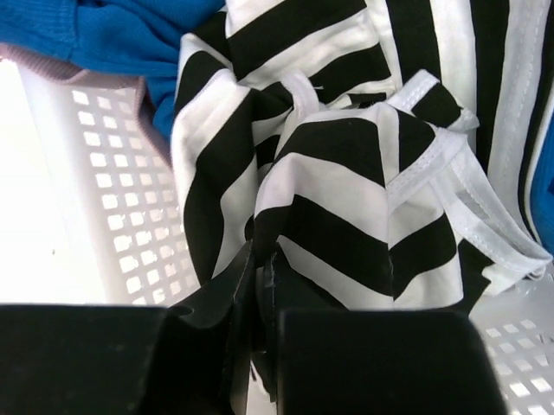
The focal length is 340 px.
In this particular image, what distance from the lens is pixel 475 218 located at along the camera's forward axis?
0.591 ft

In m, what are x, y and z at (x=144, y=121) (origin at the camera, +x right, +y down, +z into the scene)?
(-0.074, -0.051, 0.188)

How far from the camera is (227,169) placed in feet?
0.488

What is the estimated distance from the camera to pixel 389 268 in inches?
5.00

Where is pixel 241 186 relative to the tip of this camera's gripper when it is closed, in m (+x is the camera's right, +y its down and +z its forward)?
(-0.010, -0.028, 0.001)

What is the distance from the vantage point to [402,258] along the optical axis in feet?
0.581

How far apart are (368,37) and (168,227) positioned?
14.9cm

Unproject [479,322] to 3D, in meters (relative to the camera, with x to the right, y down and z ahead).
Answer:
(0.019, 0.011, 0.032)

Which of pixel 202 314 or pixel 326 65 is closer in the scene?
pixel 202 314

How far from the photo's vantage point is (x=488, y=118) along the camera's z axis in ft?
0.520

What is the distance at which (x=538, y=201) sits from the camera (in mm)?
147

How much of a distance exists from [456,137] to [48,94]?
18.7cm

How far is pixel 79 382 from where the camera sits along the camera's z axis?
2.9 centimetres

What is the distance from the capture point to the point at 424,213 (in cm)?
16.1

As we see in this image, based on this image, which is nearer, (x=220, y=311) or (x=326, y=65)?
(x=220, y=311)

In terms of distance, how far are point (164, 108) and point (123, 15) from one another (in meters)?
0.052

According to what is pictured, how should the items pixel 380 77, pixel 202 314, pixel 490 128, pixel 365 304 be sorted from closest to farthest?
pixel 202 314
pixel 365 304
pixel 490 128
pixel 380 77

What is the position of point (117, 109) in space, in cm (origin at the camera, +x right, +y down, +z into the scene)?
(-8.3, -5.3, 17.4)

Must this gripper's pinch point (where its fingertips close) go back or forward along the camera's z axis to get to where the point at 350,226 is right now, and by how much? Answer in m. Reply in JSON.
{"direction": "back", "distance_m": 0.021}

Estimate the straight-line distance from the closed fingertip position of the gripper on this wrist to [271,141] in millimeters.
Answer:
57

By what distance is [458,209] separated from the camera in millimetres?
181

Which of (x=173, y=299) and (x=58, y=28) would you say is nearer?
(x=58, y=28)

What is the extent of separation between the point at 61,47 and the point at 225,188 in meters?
0.088

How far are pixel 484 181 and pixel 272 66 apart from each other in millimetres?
123

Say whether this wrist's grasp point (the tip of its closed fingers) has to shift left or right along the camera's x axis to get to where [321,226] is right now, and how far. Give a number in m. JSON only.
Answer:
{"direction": "right", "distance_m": 0.024}

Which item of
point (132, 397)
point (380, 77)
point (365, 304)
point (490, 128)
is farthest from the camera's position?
point (380, 77)

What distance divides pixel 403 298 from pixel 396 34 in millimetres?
138
